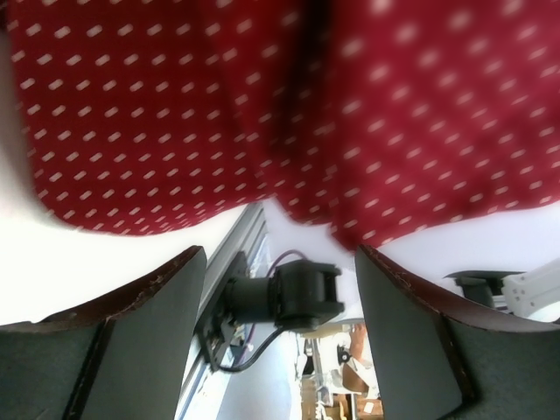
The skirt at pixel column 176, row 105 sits 3.3 in from the gripper's fingertips.
